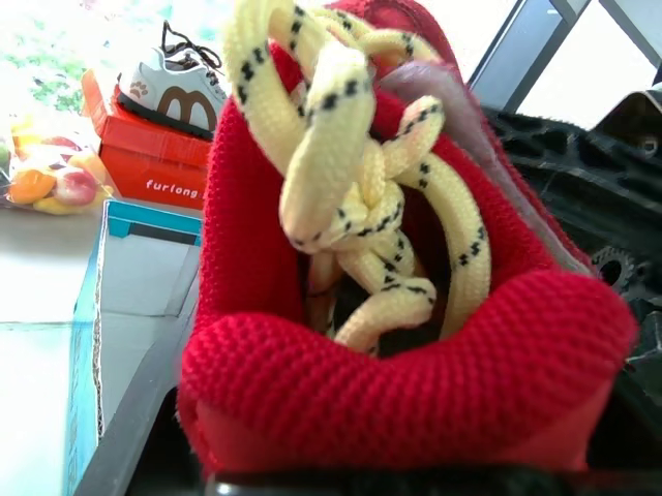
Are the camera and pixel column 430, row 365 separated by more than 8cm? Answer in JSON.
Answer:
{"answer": false}
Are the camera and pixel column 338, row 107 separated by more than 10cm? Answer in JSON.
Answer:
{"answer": false}
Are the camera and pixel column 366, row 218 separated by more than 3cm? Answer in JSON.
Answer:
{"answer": true}
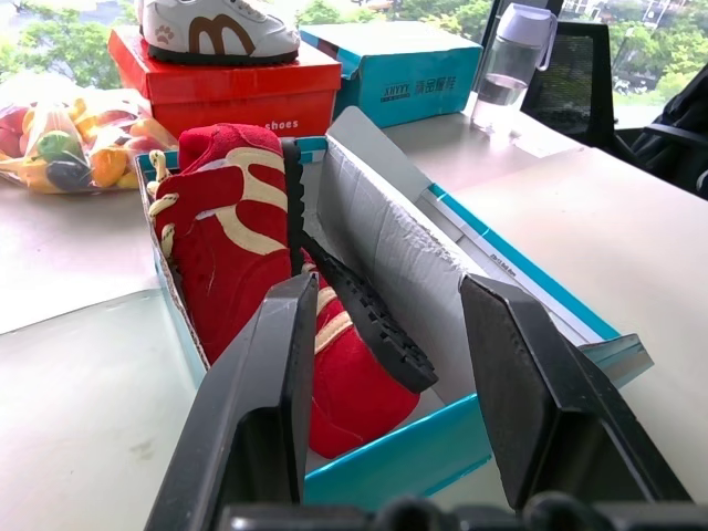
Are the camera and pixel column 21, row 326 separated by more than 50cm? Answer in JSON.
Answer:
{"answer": false}
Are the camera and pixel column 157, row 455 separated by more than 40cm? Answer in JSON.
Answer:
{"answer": false}
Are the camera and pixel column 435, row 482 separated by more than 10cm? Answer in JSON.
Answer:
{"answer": true}
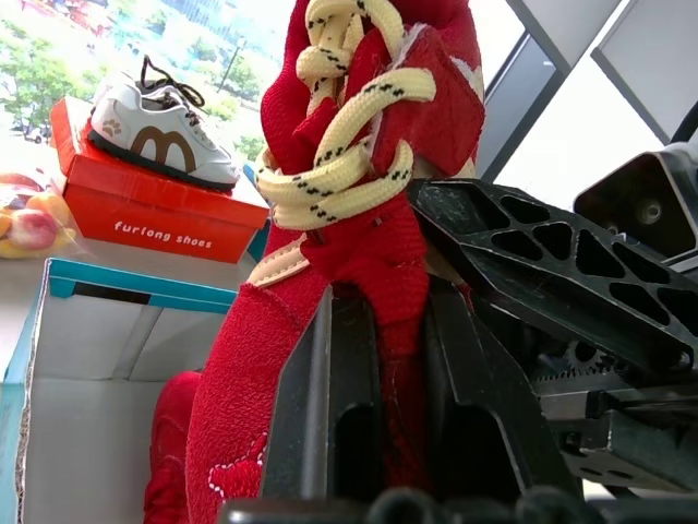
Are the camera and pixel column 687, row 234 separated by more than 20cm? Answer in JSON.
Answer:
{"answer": false}
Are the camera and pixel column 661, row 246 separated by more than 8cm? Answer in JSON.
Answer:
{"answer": true}
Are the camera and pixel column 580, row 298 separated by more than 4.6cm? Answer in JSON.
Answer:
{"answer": true}
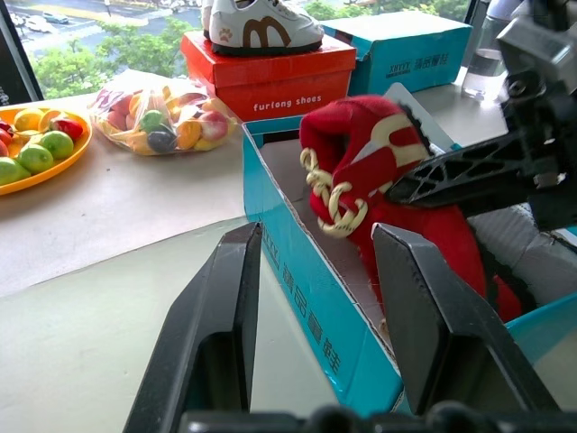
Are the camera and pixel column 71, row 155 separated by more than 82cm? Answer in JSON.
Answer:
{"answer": false}
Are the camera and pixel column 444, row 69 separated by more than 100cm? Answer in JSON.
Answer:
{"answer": false}
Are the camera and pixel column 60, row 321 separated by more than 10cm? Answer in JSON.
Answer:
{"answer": true}
